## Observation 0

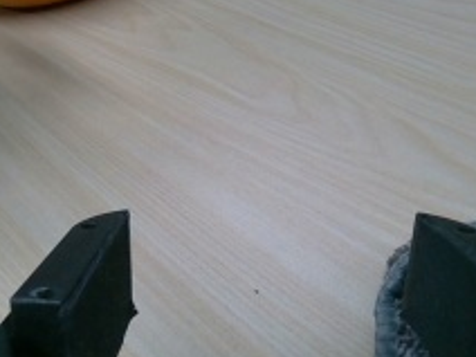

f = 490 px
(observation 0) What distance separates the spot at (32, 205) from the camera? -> The camera is 20.4 cm from the spot at (32, 205).
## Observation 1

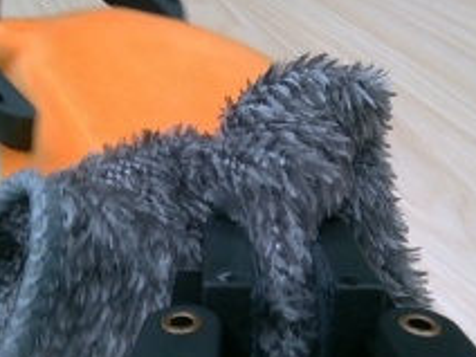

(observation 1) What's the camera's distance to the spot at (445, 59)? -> 31.0 cm from the camera.
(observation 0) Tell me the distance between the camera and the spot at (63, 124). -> Close to 24.5 cm.
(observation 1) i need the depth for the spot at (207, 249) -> 8.2 cm from the camera.
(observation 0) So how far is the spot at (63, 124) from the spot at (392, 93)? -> 16.1 cm
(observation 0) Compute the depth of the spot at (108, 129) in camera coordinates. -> Roughly 23.8 cm.
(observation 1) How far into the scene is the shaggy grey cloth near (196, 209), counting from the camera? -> Estimated at 9.6 cm.
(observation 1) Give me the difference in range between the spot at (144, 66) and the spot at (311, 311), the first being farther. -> 6.0 cm behind.
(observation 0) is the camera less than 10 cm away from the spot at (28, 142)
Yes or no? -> No.
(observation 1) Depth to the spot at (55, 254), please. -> I'd say 8.8 cm.
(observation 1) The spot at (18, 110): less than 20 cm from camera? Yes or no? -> Yes.
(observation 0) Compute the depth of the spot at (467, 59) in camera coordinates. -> The spot at (467, 59) sits about 24.9 cm away.
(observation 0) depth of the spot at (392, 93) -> Around 23.6 cm.
